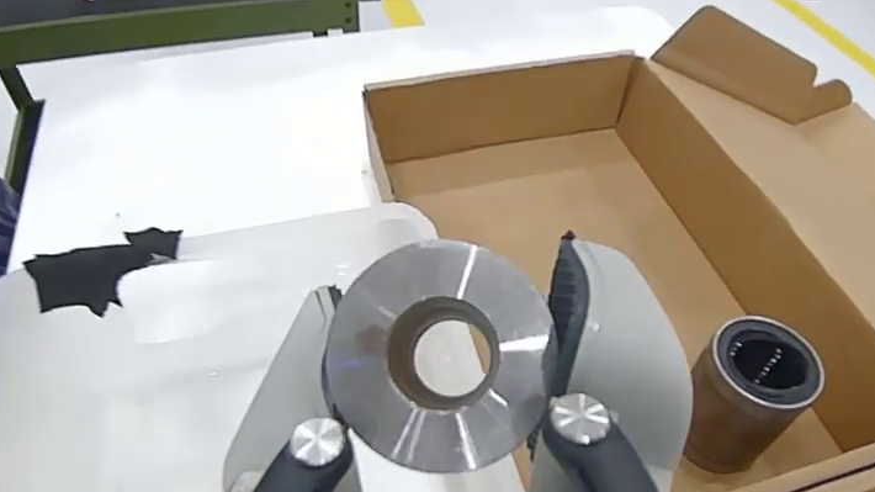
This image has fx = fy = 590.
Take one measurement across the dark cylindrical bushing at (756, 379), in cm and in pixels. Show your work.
Physical span ≈ 8.5 cm
Endpoints: (698, 465), (791, 329)
Apparent span = √((791 − 698)² + (465 − 329)²) = 165 px
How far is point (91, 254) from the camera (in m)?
0.260
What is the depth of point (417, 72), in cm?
54.1
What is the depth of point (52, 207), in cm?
41.9
